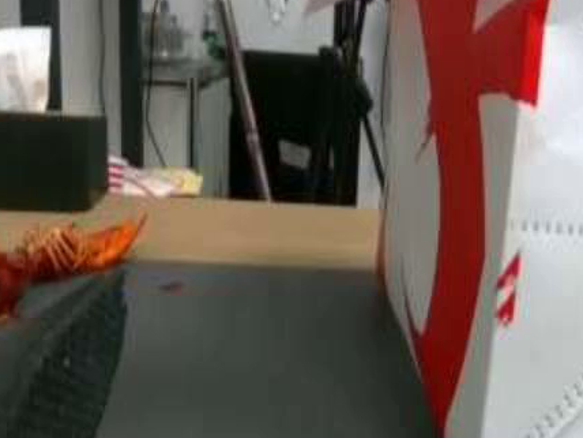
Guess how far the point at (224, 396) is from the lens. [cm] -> ~36.6 cm
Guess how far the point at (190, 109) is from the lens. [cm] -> ~189.4 cm
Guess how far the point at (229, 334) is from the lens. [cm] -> ~44.6 cm
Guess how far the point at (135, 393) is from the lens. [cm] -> ~36.9 cm
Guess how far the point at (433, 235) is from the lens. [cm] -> ~31.7 cm
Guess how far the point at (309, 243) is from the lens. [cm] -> ~65.8 cm
